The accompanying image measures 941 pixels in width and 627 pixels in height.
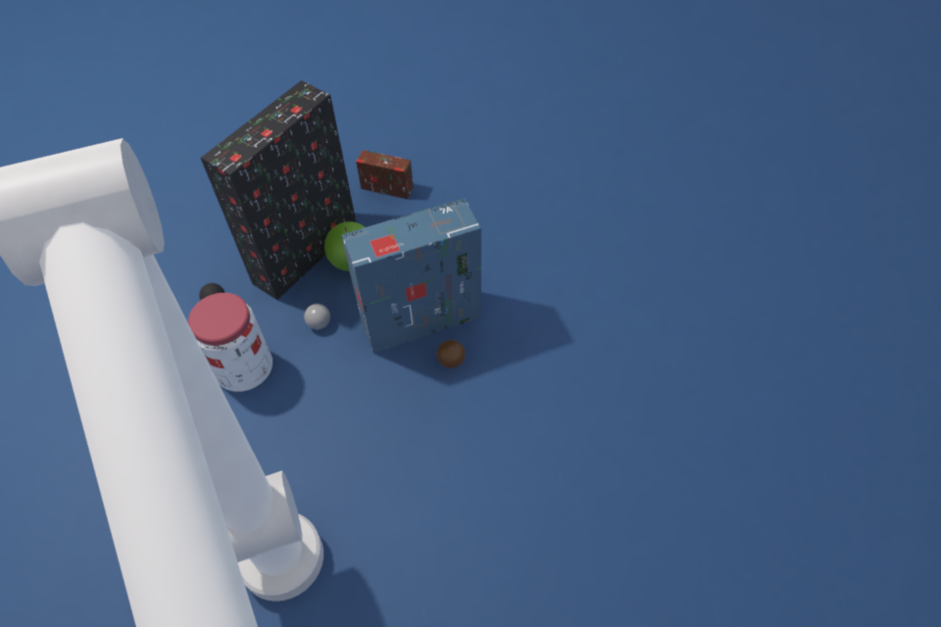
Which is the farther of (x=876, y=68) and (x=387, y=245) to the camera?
(x=876, y=68)

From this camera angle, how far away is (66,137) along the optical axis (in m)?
1.453

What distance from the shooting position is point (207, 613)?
1.388ft

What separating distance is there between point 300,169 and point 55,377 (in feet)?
1.604

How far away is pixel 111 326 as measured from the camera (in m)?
0.470

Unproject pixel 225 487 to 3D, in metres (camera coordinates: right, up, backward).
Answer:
(-0.242, -0.172, -0.751)

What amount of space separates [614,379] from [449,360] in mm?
248

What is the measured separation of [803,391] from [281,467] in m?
0.762

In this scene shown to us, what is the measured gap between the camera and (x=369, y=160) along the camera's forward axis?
1.310m

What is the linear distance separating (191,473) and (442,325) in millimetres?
735

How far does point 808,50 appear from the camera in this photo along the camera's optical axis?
157.6cm

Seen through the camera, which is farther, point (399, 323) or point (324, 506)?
point (399, 323)

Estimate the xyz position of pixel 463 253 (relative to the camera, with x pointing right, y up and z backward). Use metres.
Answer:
(-0.010, 0.084, -1.054)

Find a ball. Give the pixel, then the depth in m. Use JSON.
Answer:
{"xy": [451, 354], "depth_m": 1.116}

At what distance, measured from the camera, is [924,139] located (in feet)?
4.658

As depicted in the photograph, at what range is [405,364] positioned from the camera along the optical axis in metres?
1.153

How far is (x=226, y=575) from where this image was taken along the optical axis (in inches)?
17.39

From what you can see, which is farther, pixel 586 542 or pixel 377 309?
pixel 377 309
